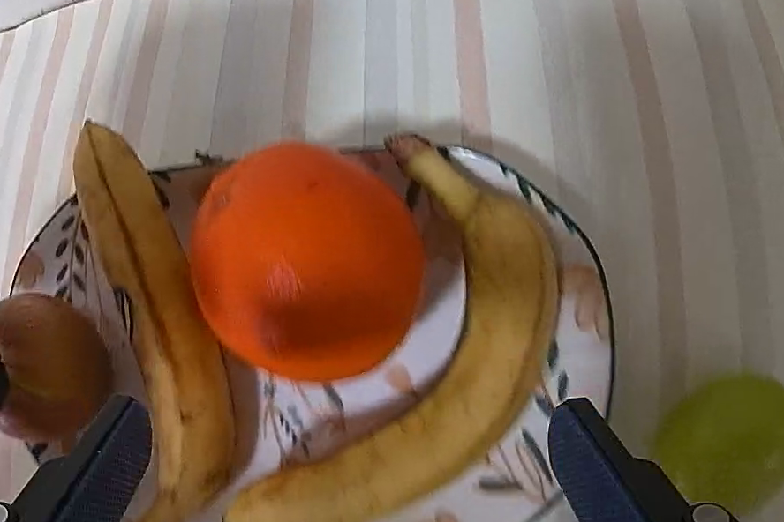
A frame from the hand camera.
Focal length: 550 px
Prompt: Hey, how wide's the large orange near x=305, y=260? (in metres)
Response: Probably around 0.074m.

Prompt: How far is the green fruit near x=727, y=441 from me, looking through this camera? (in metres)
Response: The green fruit near x=727, y=441 sits about 0.143m away.

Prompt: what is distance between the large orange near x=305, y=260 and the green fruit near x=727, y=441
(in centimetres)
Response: Just about 15.3cm.

